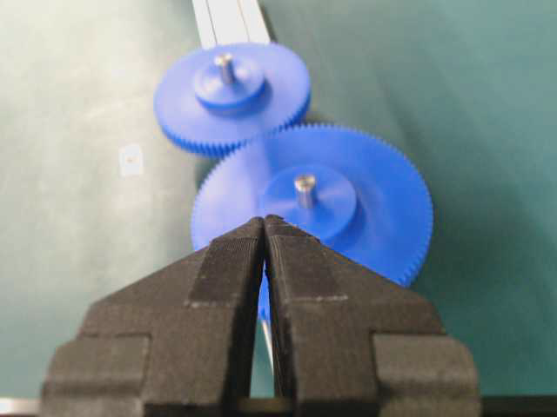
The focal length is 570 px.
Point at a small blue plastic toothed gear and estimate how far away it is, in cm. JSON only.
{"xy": [224, 95], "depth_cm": 41.0}
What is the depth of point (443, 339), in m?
0.077
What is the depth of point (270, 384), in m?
0.338
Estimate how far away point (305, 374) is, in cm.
7.2
